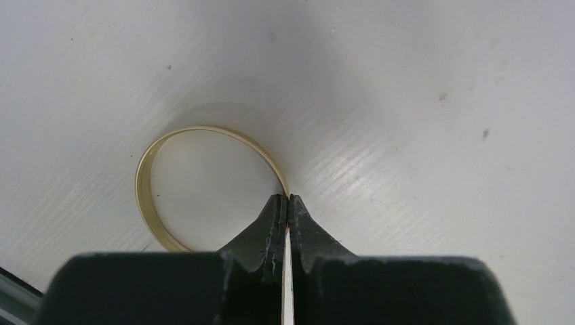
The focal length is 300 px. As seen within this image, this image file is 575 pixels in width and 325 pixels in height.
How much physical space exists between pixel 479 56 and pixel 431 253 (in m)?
0.12

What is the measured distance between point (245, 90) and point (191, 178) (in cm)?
5.9

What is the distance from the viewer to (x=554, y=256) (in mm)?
194

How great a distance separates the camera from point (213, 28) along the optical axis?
14.4 cm

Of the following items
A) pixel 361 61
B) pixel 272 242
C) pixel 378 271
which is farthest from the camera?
pixel 361 61

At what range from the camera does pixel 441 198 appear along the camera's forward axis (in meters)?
0.18

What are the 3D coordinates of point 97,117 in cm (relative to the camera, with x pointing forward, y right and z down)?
(15.6, -10.4, -2.5)

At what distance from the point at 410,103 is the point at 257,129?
0.276 feet

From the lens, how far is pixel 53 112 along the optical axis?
0.15m

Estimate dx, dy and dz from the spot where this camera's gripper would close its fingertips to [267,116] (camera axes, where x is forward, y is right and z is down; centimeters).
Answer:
(0.9, -1.2, -4.4)

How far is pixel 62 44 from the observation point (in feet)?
0.47

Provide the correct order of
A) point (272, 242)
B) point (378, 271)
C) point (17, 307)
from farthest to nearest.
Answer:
point (17, 307)
point (272, 242)
point (378, 271)

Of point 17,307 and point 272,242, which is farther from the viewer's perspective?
point 17,307

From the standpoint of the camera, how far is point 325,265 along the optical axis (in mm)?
32

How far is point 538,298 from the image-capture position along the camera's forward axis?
0.21 metres

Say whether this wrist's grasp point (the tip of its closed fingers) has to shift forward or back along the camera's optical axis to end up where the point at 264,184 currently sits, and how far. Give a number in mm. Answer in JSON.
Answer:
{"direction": "forward", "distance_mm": 22}

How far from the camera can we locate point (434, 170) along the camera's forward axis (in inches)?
6.75

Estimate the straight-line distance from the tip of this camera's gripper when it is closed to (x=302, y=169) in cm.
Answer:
2.6

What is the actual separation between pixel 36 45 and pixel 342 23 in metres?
0.15

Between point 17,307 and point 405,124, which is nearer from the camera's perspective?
point 405,124

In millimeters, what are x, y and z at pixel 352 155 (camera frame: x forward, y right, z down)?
(167, 34, -5)

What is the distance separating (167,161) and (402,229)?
0.15m

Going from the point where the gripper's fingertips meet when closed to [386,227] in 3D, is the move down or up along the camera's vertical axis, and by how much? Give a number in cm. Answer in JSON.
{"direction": "down", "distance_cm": 2.1}

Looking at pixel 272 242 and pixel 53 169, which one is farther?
pixel 53 169

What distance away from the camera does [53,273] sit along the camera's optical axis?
188mm

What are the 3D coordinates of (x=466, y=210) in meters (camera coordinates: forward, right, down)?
(0.181, 0.108, 0.029)

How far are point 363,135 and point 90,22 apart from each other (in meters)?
0.15
